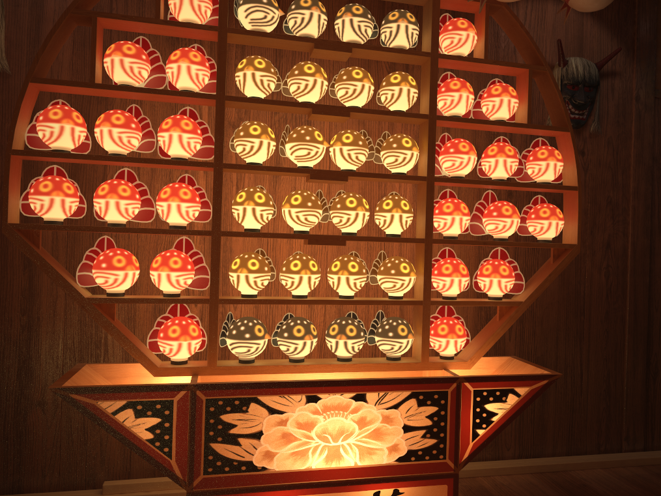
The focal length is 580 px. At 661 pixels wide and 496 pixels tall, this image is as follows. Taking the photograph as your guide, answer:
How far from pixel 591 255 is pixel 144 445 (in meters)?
2.24

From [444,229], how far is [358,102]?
0.54 meters

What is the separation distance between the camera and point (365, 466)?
1.86 m

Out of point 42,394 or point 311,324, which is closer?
point 311,324

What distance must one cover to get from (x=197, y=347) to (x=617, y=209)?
2.20 metres

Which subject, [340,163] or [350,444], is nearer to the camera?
[350,444]

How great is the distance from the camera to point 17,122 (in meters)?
1.80

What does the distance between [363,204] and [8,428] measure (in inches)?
66.0

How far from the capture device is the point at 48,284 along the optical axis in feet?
7.85

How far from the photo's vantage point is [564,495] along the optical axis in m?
2.43

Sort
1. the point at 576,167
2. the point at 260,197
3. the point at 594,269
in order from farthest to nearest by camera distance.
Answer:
the point at 594,269 > the point at 576,167 > the point at 260,197

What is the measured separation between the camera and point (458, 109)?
6.74 ft

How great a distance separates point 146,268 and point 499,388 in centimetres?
149

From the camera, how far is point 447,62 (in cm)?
207

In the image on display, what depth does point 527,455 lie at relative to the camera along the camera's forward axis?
2.78 meters

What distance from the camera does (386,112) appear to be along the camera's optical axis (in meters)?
2.00

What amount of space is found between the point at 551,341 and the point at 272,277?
1566mm

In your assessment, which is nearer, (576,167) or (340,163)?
(340,163)

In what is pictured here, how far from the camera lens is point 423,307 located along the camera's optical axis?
2.02 metres

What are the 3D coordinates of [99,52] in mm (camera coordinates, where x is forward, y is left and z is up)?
(1873, 727, 617)

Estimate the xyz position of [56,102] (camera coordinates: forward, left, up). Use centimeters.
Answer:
(192, 88, 47)

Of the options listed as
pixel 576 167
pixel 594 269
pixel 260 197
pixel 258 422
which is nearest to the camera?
pixel 258 422

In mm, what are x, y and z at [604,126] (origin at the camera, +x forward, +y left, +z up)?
(2851, -1399, 622)
